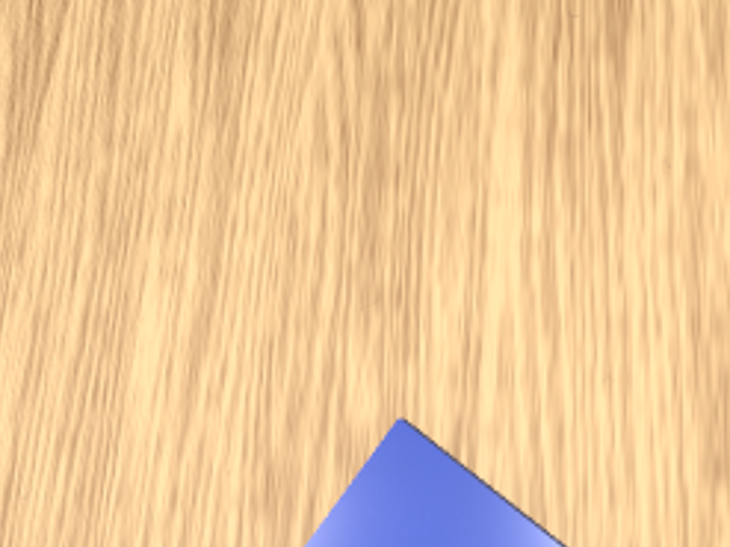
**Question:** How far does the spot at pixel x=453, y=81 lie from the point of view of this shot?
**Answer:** 7.8 inches

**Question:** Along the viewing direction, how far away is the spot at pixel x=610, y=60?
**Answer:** 7.4 inches

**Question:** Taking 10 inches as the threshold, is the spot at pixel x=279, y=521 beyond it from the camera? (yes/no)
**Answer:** No

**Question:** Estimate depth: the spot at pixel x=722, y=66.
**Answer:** 7.0 inches

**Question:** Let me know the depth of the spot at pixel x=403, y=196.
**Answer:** 7.7 inches

